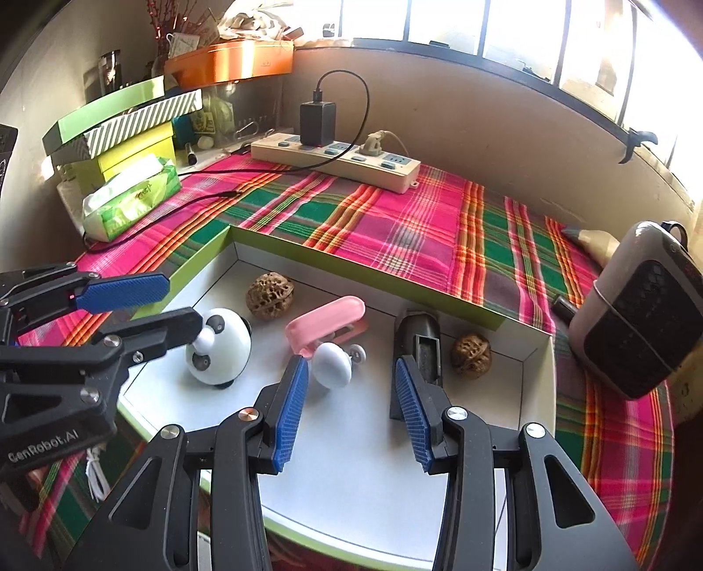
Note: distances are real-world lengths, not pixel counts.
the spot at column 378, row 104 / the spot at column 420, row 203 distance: 277 millimeters
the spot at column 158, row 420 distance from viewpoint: 118 millimeters
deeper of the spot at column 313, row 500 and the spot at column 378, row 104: the spot at column 378, row 104
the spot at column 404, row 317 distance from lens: 158 millimeters
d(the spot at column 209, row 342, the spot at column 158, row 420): 62 millimeters
